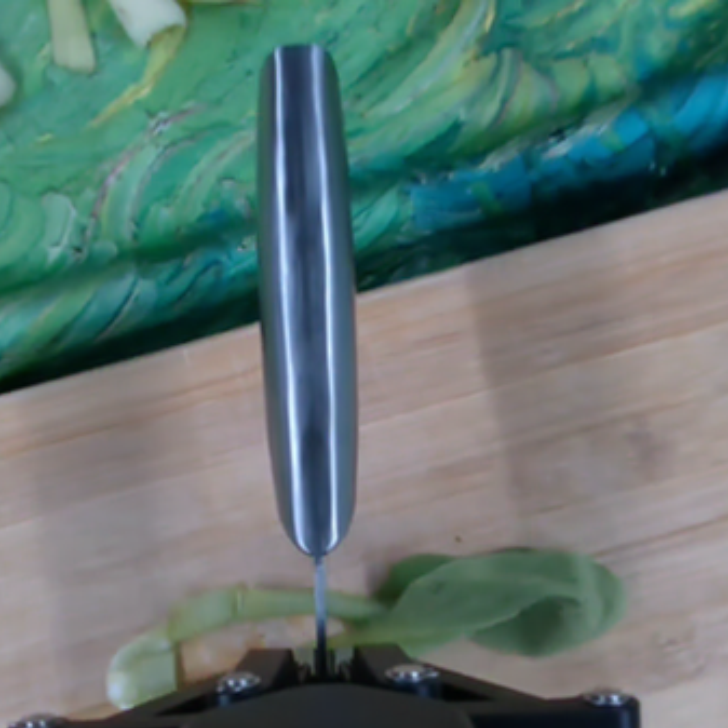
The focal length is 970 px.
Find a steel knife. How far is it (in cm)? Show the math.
Location: (309, 281)
Edges: (264, 362), (355, 358)
Apparent size = √((355 - 264)² + (362 - 358)²) = 91 px
Physical size ≈ 1.6 cm
Depth = focal length · physical size / apparent size = 970 · 1.6 / 91 = 17.1 cm
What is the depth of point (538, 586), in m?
0.276
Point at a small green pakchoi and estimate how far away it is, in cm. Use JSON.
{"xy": [495, 601], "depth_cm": 27.4}
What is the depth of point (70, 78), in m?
0.312
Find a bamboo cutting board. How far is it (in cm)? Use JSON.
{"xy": [670, 389], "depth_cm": 29.1}
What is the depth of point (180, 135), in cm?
30.9
